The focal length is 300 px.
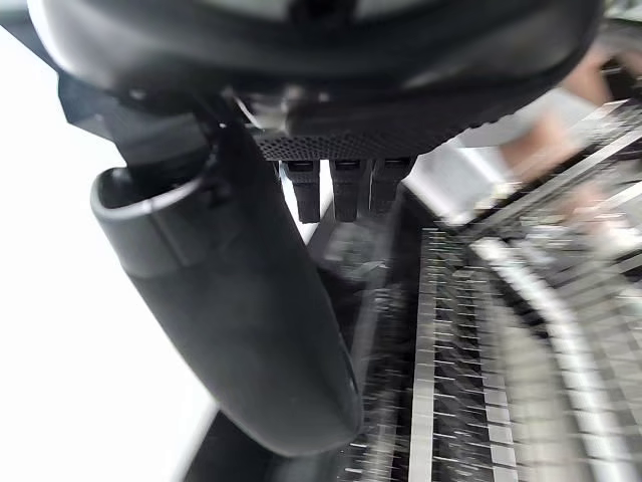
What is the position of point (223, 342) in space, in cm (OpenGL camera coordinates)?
(-2.1, -2.0, -6.2)

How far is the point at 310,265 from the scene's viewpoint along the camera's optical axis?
0.068 m

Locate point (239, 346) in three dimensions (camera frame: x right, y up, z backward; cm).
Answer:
(-1.8, -2.1, -6.4)

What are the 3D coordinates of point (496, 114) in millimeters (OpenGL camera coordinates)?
(31, 24, -54)

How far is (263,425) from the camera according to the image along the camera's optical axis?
7.8 centimetres

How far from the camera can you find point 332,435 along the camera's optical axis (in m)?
0.086

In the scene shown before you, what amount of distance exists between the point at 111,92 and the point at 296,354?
5.9 centimetres

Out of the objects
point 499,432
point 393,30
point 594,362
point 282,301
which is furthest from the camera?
point 594,362

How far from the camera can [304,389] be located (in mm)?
74

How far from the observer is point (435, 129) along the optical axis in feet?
0.193

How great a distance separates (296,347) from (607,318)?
0.947 m

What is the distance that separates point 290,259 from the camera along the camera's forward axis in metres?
0.062

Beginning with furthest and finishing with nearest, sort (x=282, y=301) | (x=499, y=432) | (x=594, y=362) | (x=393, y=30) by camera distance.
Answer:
(x=594, y=362)
(x=499, y=432)
(x=282, y=301)
(x=393, y=30)

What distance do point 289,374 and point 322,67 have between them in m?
0.062

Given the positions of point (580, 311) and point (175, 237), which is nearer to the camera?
point (175, 237)

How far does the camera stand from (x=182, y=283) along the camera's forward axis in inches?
2.13

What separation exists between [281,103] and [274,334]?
0.044m

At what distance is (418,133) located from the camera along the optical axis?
6.4 cm

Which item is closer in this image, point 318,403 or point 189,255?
point 189,255

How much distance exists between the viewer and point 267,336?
0.208 feet

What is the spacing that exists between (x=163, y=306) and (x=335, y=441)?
0.213 ft

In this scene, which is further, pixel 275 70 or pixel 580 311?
pixel 580 311

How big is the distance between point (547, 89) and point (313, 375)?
7.3 cm
